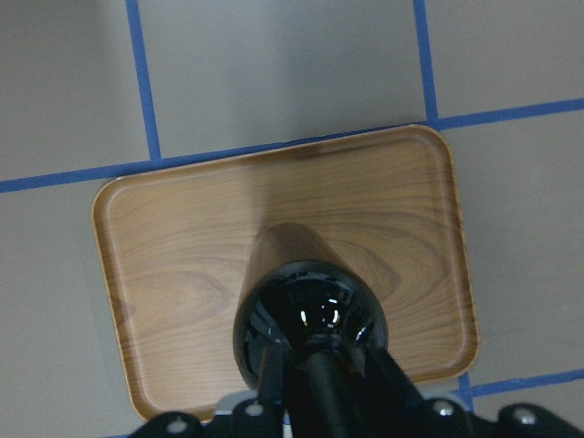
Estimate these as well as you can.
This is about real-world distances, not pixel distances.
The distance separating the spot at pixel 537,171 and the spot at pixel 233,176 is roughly 11 inches.
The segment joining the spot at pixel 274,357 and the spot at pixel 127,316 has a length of 11 inches.
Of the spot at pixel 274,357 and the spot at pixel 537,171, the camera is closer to the spot at pixel 274,357.
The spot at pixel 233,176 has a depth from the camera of 14 inches.
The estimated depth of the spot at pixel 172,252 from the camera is 15 inches.
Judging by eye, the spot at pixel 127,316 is 15 inches from the camera.
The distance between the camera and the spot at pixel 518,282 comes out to 15 inches.
